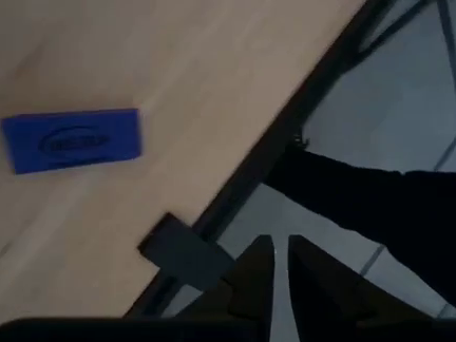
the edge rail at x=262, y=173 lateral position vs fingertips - left by 5 mm
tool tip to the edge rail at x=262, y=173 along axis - 100 mm
